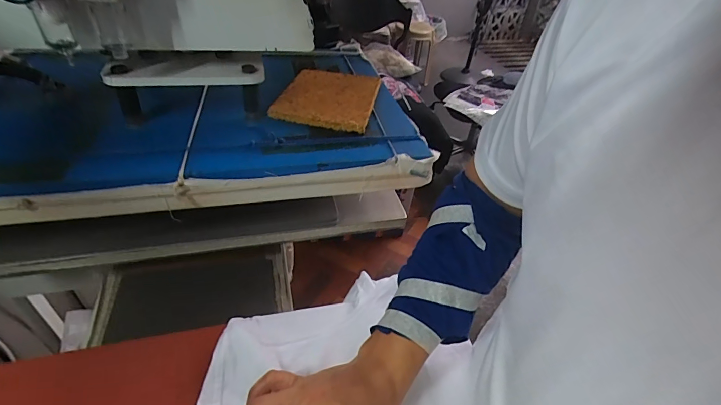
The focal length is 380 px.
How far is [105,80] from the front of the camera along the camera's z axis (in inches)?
17.43

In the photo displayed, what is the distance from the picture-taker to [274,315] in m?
0.429

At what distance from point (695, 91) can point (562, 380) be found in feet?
0.552

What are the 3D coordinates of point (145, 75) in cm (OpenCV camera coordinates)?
(-25.8, -15.2, 45.1)

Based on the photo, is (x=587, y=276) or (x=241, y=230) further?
(x=241, y=230)

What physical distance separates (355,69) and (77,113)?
1.489 ft

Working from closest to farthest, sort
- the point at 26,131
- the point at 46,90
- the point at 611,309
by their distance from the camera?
the point at 611,309 < the point at 26,131 < the point at 46,90

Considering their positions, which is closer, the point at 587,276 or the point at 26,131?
the point at 587,276

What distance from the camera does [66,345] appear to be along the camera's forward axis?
0.892 metres

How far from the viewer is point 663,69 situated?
16.7cm

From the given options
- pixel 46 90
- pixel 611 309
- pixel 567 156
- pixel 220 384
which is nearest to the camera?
pixel 611 309

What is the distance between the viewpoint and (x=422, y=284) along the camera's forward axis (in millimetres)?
359

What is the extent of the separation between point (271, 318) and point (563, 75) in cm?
36.4

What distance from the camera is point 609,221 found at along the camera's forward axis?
0.181 metres

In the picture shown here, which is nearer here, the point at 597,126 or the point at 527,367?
the point at 597,126

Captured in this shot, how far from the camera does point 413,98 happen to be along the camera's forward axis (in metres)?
1.518

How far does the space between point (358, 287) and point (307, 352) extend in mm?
101

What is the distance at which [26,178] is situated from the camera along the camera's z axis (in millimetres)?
390

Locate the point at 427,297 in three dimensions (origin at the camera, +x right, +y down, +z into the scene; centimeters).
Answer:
(6.3, 9.0, 35.4)

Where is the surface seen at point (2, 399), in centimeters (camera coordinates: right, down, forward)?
(-32.5, 17.9, 34.2)

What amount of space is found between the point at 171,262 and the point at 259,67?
0.322 metres

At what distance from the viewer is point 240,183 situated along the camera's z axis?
445mm

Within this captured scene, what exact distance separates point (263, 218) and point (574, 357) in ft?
1.395
